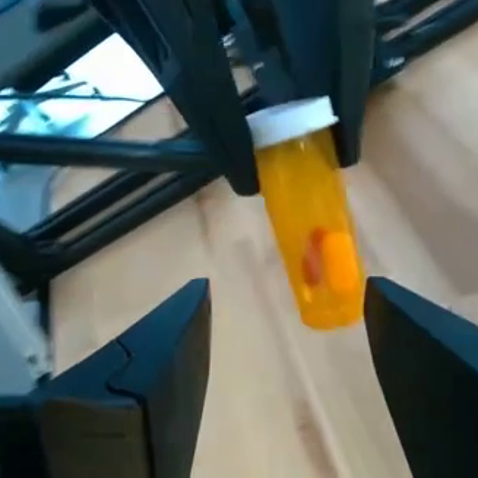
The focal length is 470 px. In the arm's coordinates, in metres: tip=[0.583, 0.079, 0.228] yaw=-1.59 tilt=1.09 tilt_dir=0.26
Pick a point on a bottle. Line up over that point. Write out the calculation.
Bottle: pixel (307, 230)
Going straight down, the gripper lands at: (331, 331)
Offset right in the image ~ 0.003 m
Offset up in the image ~ 0.020 m
Image right, in the arm's axes = (cos(yaw), sin(yaw)) = (cos(-1.59), sin(-1.59)) = (-0.019, -1.000)
Image up, in the arm's axes = (-sin(yaw), cos(yaw)) = (1.000, -0.019)
Move = offset right * image right + offset up * image up = 0.003 * (-0.019, -1.000) + 0.020 * (1.000, -0.019) = (0.020, -0.003) m
Goal = tip + move = (0.583, 0.079) + (0.020, -0.003) = (0.603, 0.076) m
Length of the move = sqrt(0.020**2 + (-0.003)**2) = 0.02022 m
Already lined up (within 0.02 m)? 0.02022 >= 0.02, so no
